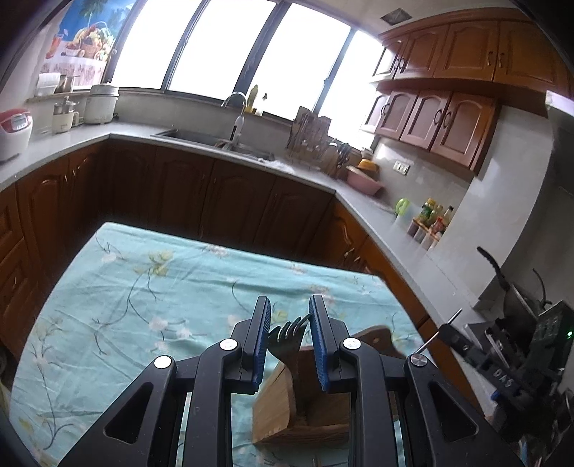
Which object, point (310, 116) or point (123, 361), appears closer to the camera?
point (123, 361)

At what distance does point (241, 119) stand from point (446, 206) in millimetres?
1560

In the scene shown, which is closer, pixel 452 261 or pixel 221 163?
pixel 452 261

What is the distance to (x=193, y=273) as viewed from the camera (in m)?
0.380

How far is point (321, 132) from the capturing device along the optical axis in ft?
5.540

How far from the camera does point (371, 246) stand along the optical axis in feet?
3.134

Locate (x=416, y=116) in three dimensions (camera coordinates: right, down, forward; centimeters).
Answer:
(89.9, -90.4, 116.9)

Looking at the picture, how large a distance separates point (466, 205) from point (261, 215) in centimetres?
120.1

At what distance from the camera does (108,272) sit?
28.7 cm

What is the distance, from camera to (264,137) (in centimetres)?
169.8

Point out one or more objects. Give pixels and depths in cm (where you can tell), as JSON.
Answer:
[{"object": "wooden utensil holder", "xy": [305, 410]}, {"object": "bench", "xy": [144, 287], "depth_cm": 30.4}, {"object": "fork", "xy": [287, 336], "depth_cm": 12.8}]

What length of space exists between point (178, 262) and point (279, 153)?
162.2cm

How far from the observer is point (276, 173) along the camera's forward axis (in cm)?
125.6

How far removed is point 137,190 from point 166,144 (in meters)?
0.359

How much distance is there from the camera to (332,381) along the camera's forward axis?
0.066 meters

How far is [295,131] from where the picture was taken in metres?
1.665

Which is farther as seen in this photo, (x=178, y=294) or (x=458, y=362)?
(x=458, y=362)

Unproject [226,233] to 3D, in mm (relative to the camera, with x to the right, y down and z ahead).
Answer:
(-404, -79, 1413)
